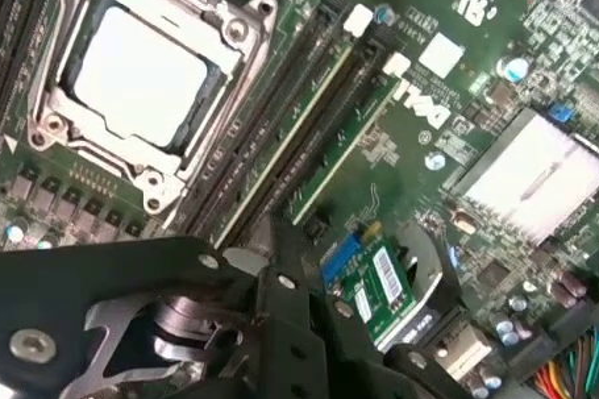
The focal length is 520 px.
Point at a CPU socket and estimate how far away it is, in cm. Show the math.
Position in the image: (153, 59)
Endpoints: (45, 53), (234, 110)
Apparent span = √((234 − 45)² + (110 − 53)²) = 197 px
Actual span ≈ 7.7 cm
Distance from the camera = focal length × actual span / apparent span = 520 × 7.7 / 197 = 20.3 cm
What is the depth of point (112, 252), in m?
0.105
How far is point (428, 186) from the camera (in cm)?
22.8
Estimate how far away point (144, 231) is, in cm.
24.5
